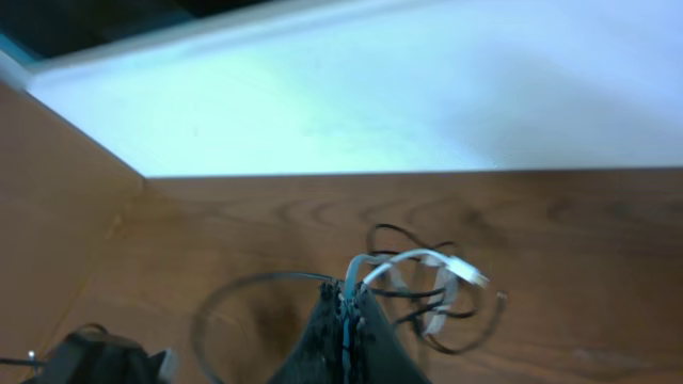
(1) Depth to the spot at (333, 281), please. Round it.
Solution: approximately 25 in
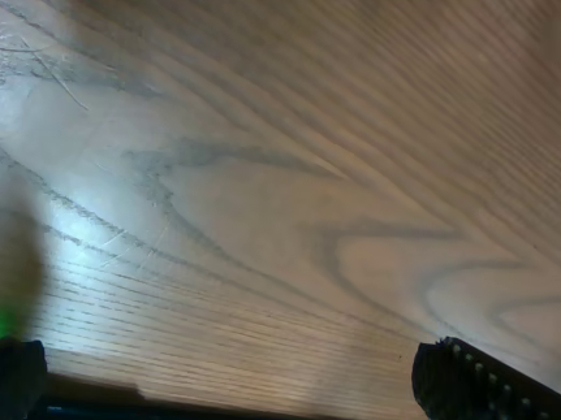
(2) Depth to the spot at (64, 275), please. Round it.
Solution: approximately 8 in
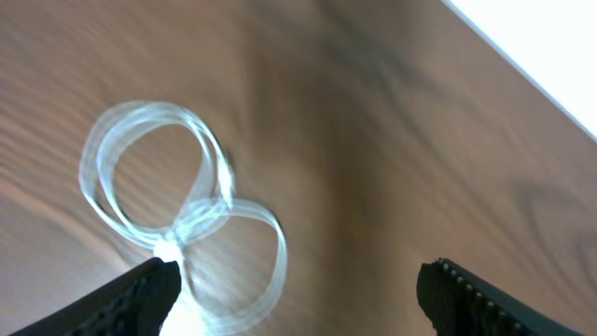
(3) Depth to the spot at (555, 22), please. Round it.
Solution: approximately 10 in
